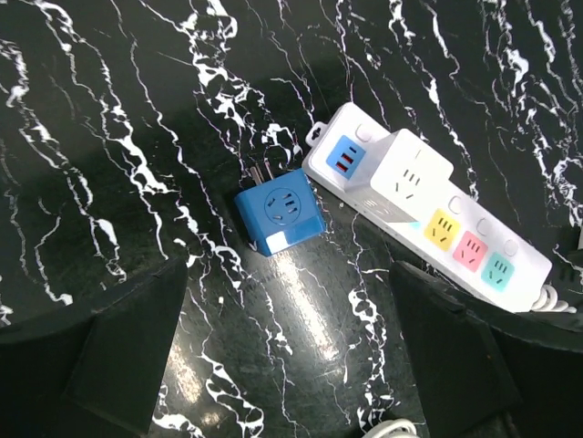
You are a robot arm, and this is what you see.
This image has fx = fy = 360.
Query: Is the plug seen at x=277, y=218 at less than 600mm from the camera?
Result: Yes.
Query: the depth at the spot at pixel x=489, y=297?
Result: 379mm.
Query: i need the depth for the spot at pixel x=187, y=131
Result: 338mm.
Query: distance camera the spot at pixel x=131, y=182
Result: 326mm.
